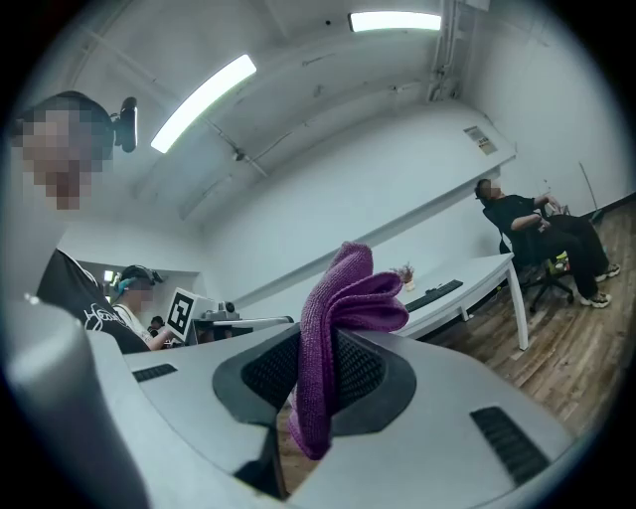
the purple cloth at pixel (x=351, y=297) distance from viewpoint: 0.1 meters
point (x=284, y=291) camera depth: 2.0 meters
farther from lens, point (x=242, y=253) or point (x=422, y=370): point (x=242, y=253)
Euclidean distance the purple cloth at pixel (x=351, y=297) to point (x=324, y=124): 2.6 meters
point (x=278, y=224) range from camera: 2.1 meters
